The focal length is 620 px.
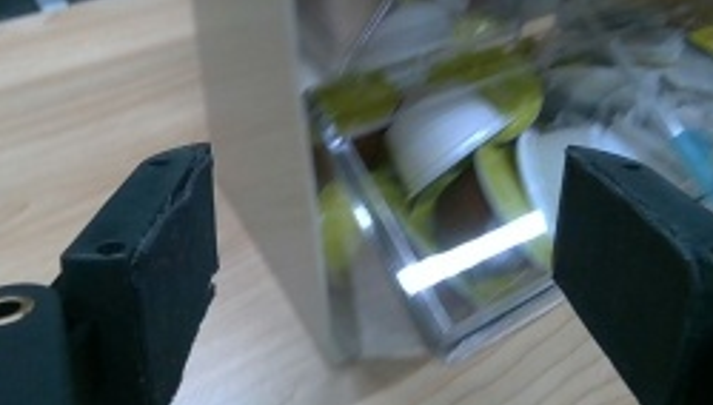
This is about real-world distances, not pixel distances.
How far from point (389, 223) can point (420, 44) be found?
0.200 ft

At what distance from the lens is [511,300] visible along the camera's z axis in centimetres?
20.0

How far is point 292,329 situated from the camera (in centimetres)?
27.8

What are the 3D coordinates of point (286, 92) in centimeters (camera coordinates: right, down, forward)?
(-2.3, -3.5, 19.6)

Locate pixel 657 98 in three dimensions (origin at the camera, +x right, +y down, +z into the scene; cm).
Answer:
(13.0, -4.5, 27.1)

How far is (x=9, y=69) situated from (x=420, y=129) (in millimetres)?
285

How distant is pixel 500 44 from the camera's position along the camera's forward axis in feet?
0.869

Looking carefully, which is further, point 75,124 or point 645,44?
point 75,124

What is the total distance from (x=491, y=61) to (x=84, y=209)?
0.211 m

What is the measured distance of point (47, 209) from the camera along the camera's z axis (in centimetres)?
30.6

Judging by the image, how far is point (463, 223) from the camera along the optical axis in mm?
220

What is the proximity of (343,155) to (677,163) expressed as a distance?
0.440 ft

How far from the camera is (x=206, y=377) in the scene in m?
0.259

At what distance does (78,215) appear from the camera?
1.004 ft

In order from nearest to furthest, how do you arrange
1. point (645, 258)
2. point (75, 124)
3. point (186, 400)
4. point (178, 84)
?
point (645, 258), point (186, 400), point (75, 124), point (178, 84)

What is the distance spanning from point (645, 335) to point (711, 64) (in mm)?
277

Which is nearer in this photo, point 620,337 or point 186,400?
point 620,337

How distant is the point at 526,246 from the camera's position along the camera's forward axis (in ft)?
0.720

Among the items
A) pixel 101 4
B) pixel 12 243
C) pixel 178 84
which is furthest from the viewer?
pixel 101 4

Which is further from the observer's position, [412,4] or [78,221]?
[78,221]

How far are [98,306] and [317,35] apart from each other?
127 mm

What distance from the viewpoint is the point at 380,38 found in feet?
0.573

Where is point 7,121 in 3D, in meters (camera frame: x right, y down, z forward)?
(-0.202, -0.047, 0.343)
